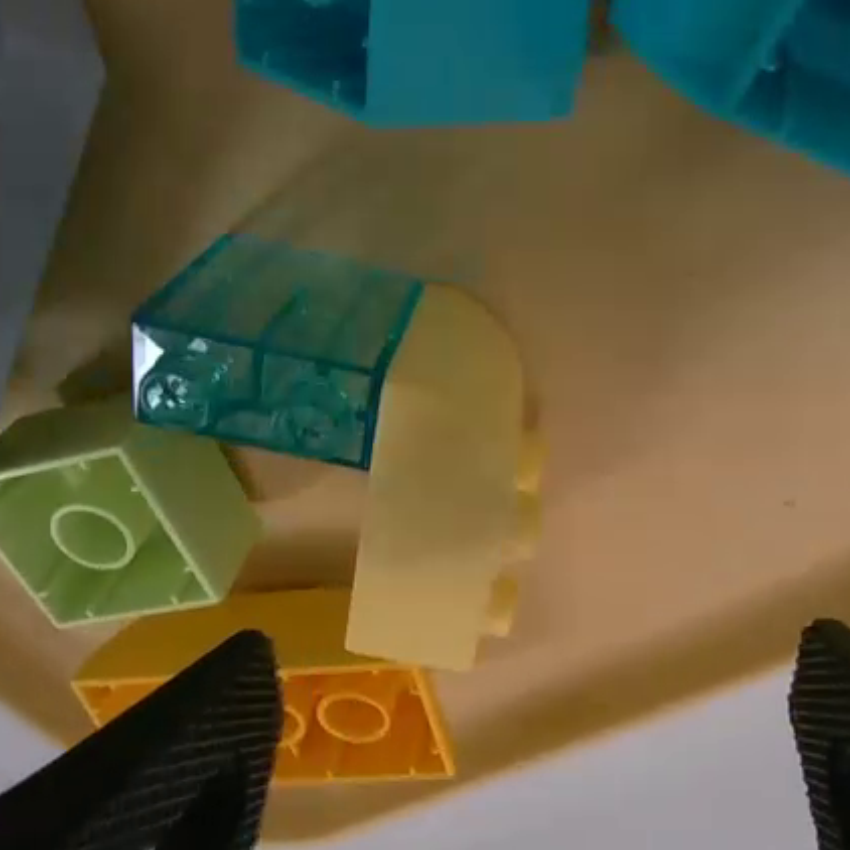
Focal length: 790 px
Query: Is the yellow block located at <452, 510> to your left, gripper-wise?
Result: yes
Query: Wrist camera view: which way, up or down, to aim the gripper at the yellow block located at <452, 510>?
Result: It's up.
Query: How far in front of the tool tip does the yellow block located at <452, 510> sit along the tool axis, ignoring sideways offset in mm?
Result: About 16 mm along the axis.
